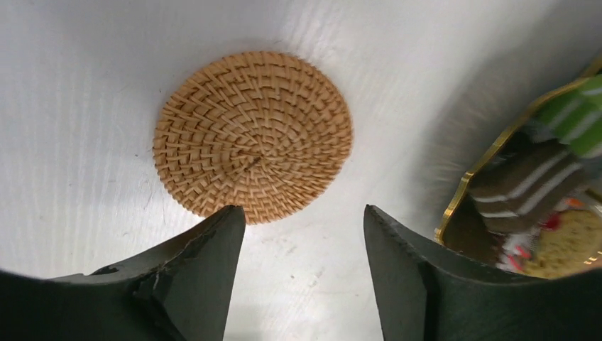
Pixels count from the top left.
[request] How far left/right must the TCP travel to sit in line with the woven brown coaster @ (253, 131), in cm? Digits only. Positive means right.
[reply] -2.3
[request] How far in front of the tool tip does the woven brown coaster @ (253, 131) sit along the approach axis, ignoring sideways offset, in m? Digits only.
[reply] 0.029
